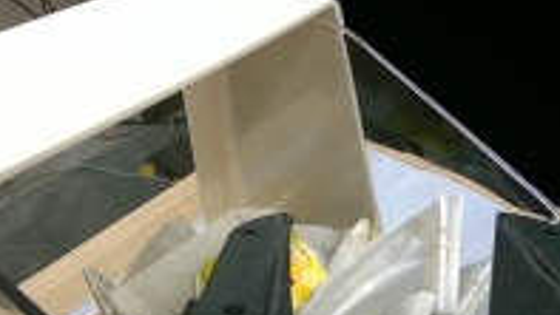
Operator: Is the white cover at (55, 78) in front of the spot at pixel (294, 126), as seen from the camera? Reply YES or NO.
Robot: YES
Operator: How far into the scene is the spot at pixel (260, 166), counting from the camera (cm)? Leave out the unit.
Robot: 24.7
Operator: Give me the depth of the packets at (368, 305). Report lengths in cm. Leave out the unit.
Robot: 13.9
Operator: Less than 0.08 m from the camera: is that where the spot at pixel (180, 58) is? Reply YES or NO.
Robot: NO
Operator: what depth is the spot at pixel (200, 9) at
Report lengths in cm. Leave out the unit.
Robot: 19.6
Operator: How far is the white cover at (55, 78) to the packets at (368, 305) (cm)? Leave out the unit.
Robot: 9.4
